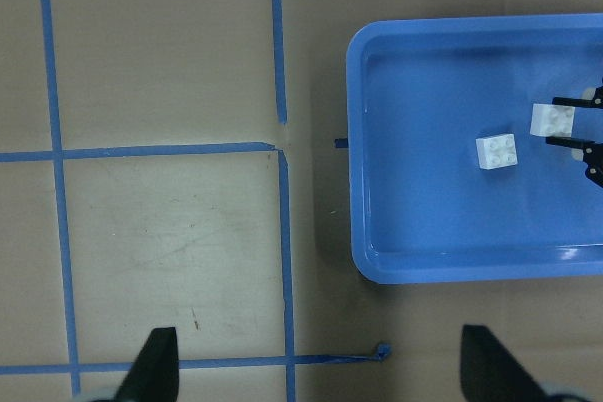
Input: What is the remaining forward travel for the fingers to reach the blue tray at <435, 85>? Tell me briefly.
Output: The blue tray: 34.5 centimetres.
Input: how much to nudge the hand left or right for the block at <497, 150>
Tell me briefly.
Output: That's 20.2 centimetres right.
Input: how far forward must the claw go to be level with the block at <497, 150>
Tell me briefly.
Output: 32.3 centimetres or so.
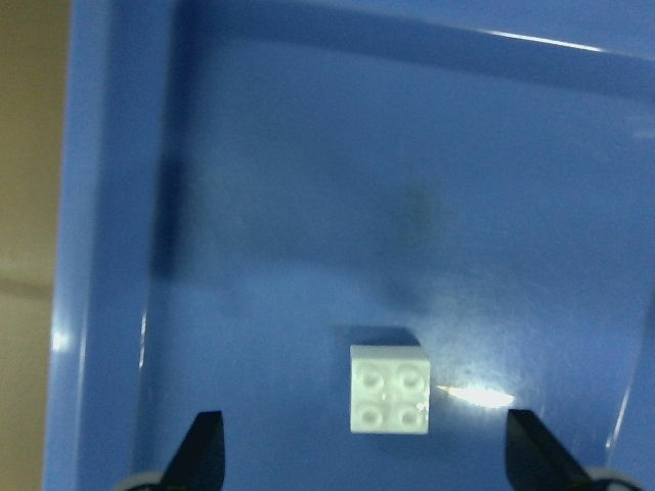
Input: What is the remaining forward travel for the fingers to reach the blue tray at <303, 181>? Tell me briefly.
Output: The blue tray: 8.4 centimetres.
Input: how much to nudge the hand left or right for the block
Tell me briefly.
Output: That's 1.4 centimetres right.
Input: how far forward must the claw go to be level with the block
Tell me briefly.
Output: 5.4 centimetres or so.
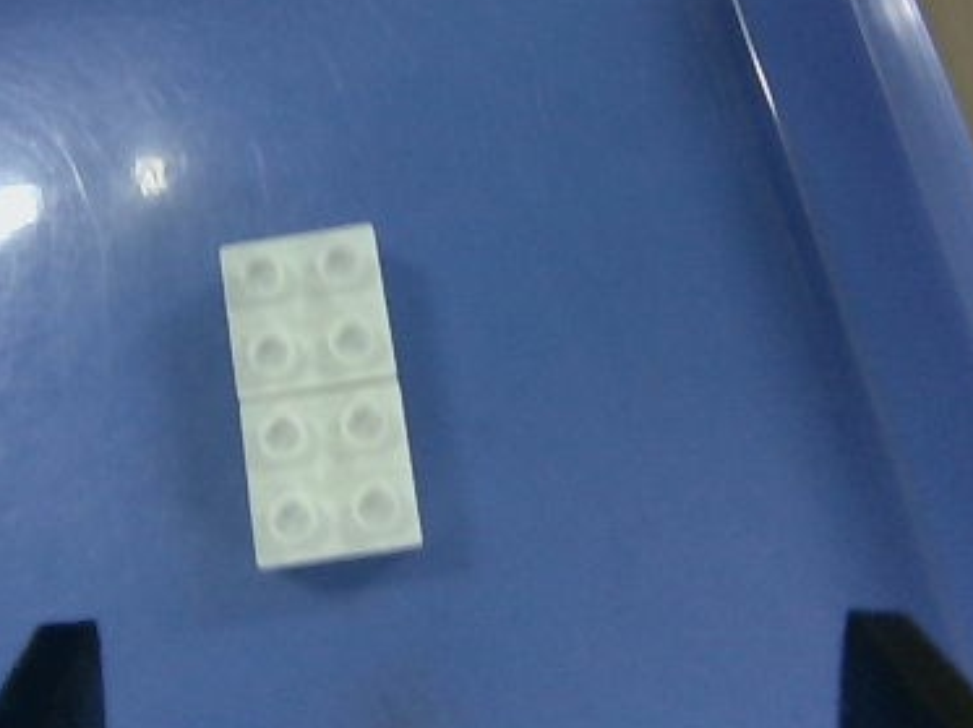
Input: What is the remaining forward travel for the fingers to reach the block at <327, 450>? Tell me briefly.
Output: The block at <327, 450>: 7.4 centimetres.
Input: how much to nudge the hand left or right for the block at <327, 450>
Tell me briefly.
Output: That's 2.1 centimetres left.
